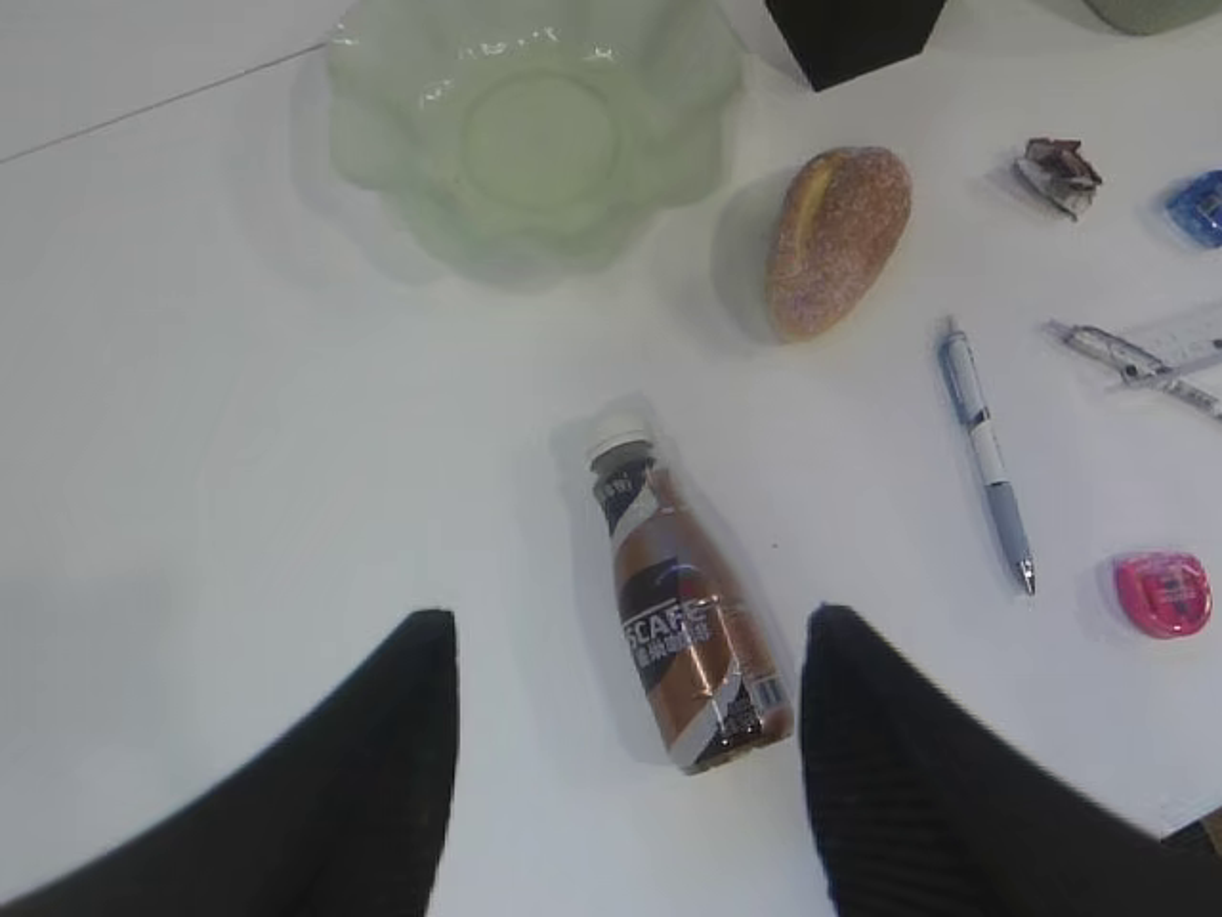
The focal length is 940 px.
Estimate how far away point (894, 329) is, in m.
0.506
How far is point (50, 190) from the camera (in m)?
0.535
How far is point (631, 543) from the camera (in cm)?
42.8
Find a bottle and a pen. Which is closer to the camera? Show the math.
Bottle: pixel (694, 635), depth ≈ 40.1 cm
Pen: pixel (957, 352), depth ≈ 49.1 cm
Comparison: 40.1 < 49.1
Answer: bottle
